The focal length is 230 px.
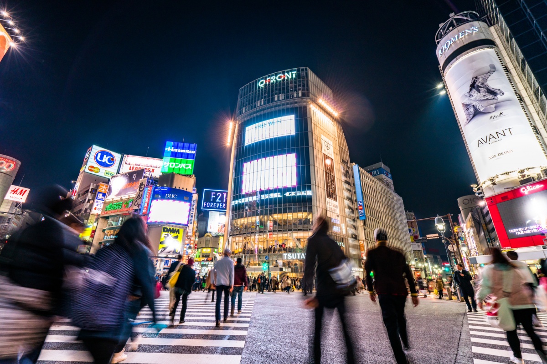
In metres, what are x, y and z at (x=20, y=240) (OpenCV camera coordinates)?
(-2.15, 0.50, 1.99)

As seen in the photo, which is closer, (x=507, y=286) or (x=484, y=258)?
(x=507, y=286)

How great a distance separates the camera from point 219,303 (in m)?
6.09

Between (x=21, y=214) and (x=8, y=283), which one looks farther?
(x=21, y=214)

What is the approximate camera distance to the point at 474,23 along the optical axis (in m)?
33.4

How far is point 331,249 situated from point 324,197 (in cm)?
5115

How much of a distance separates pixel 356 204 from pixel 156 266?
52874 millimetres

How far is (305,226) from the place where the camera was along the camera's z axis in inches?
1891

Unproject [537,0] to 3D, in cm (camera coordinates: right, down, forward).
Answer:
(2847, -1961, 2523)

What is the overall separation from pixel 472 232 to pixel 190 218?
65108 millimetres

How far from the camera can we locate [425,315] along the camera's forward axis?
28.3 feet

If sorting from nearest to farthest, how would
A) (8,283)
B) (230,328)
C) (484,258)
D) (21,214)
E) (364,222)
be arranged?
(8,283)
(21,214)
(230,328)
(484,258)
(364,222)

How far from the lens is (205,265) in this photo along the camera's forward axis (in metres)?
78.4

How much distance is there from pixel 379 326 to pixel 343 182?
2379 inches

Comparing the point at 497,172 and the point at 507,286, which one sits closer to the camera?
the point at 507,286

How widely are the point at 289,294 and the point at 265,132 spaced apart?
43.7 meters

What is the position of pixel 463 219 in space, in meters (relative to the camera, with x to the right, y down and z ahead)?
(54.84, 10.86, 67.50)

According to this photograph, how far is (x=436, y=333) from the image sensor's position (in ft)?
18.5

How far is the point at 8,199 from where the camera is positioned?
63188 millimetres

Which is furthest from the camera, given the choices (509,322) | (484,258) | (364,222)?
(364,222)

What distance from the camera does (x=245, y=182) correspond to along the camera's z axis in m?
56.5

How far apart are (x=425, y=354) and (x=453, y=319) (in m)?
5.77

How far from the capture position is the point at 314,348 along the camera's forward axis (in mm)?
2873
